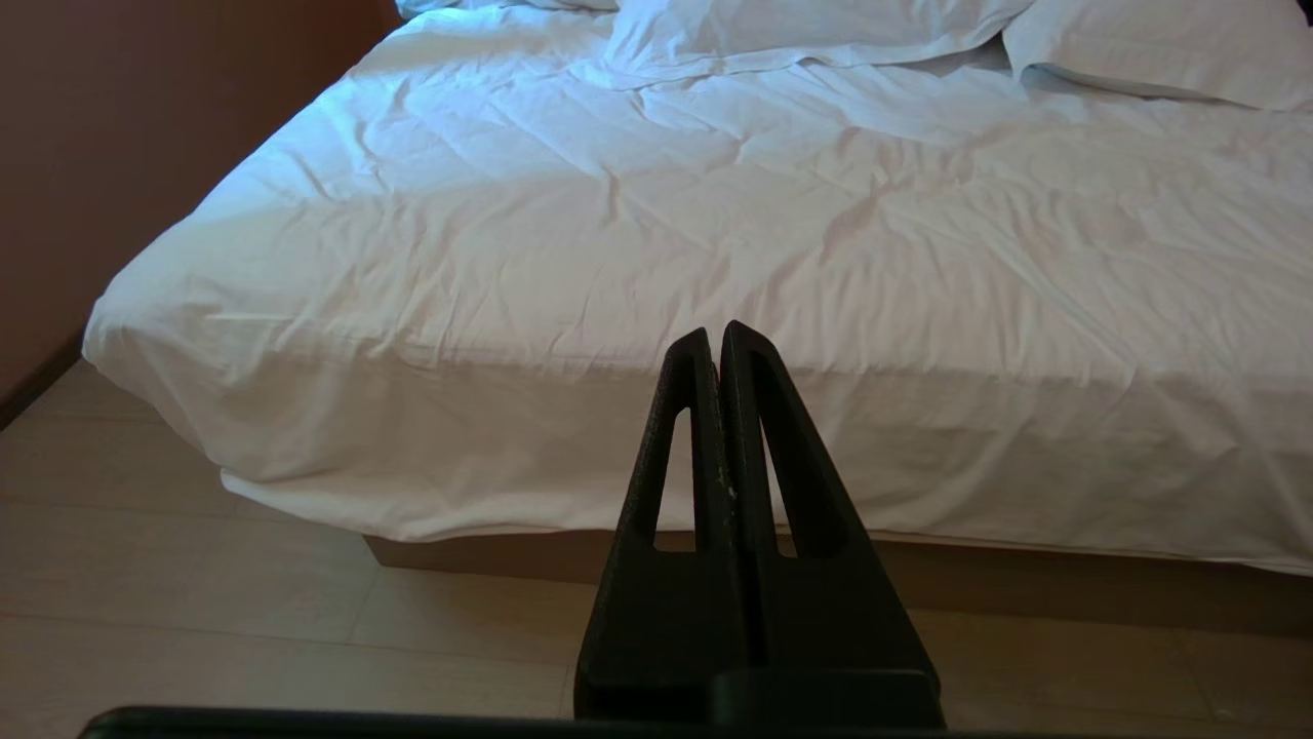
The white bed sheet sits 0.68 m from the camera.
